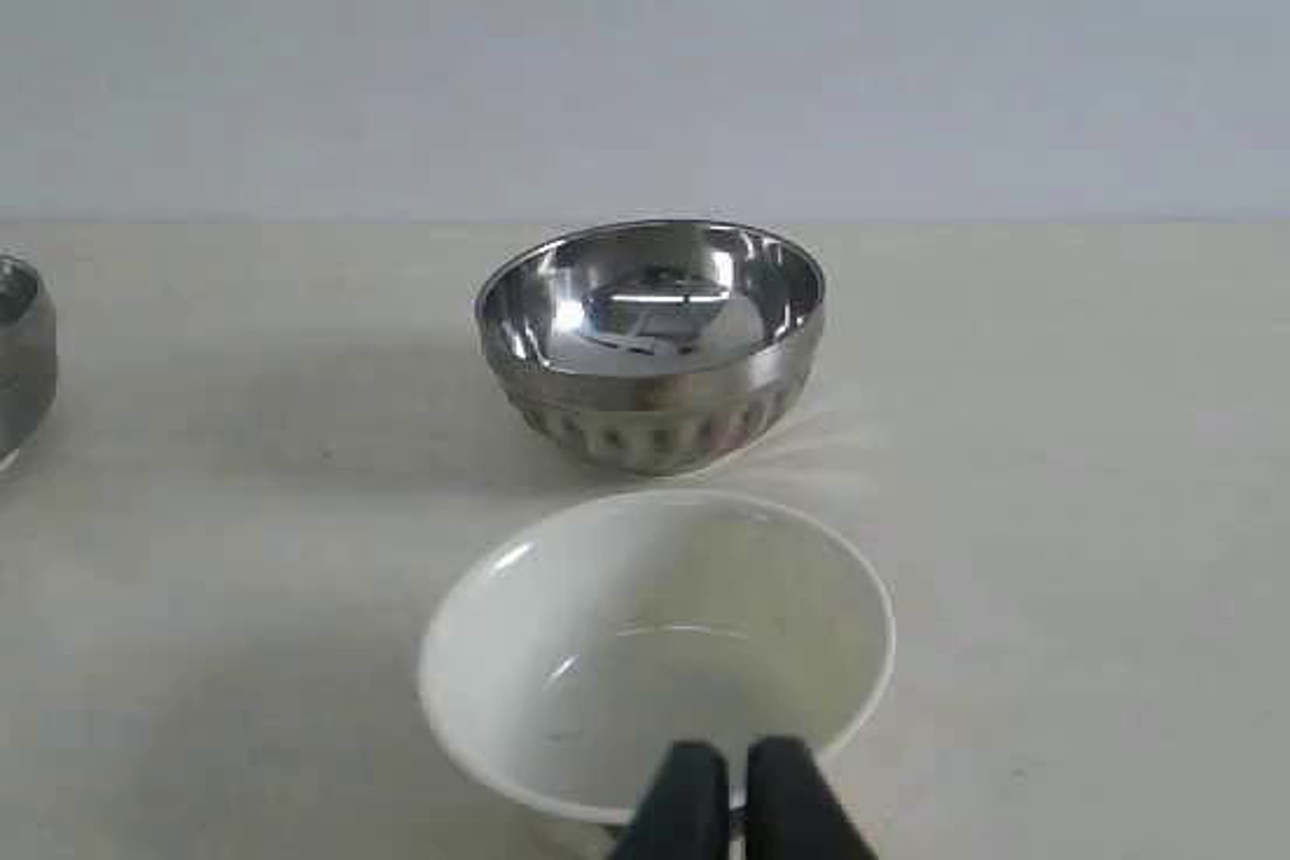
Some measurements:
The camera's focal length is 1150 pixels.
Prompt: Compare the white bowl at column 657, row 648 with the dimpled bowl at column 650, row 335: which one is closer to the camera?
Response: The white bowl

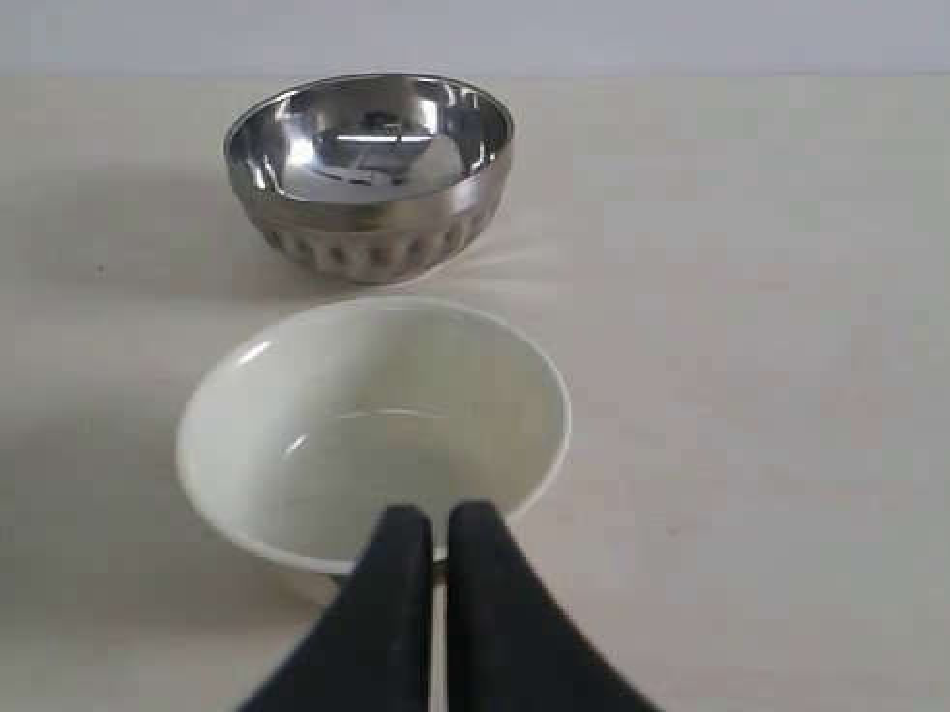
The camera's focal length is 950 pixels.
Prompt: Compare the white bowl at column 374, row 426 with the dimpled bowl at column 368, row 175: which one is closer to the camera?
Response: The white bowl

